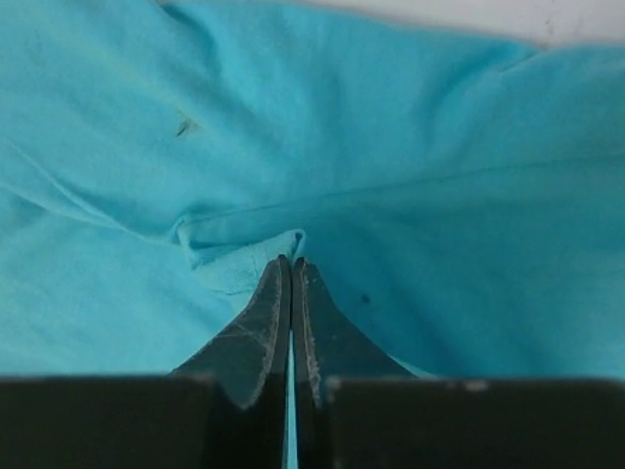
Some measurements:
How far is the spot at pixel (525, 185) from me, looking through this camera? Measure in inches. A rough figure will do. Return JSON.
Answer:
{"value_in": 7}
Give me the range from the camera to the spot at pixel (357, 106). Measure in inches. A rough figure will do. Return JSON.
Answer:
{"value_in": 7}
Could you estimate how far the spot at pixel (420, 236) is from the camera? Measure in inches. A rough figure will do. Return JSON.
Answer:
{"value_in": 7}
Order the spot at pixel (618, 417) and the spot at pixel (115, 304) by distance to the camera: which is closest? Return JSON.
Answer:
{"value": "spot at pixel (618, 417)"}
